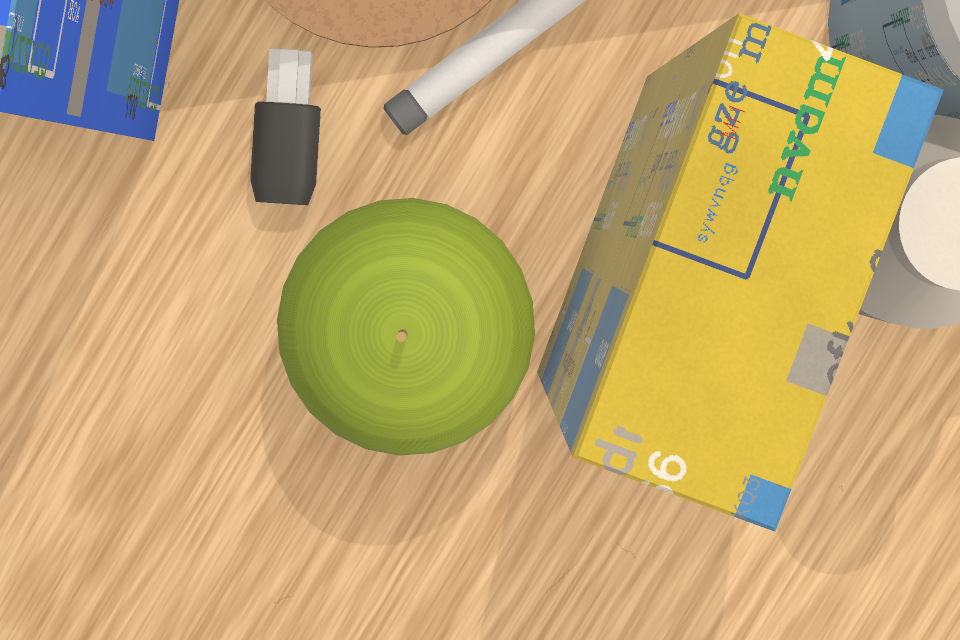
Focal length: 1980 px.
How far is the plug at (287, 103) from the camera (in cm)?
55.3
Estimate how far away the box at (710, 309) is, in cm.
37.3
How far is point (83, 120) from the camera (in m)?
0.457
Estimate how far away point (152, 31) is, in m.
0.526
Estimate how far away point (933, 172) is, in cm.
44.5
